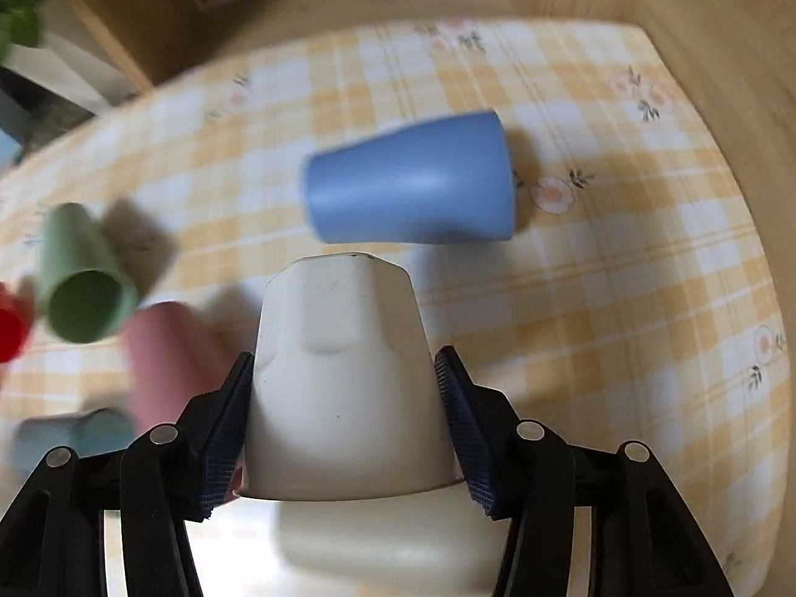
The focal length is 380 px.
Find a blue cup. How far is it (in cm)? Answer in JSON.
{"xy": [412, 187], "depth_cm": 17.7}
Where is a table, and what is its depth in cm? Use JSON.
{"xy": [626, 352], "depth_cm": 17.6}
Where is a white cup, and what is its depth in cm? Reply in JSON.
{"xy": [338, 383], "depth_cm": 8.4}
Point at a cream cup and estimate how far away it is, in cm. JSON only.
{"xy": [387, 555], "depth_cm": 12.0}
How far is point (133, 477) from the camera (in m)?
0.057
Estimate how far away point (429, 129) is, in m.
0.178
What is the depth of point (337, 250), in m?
0.238
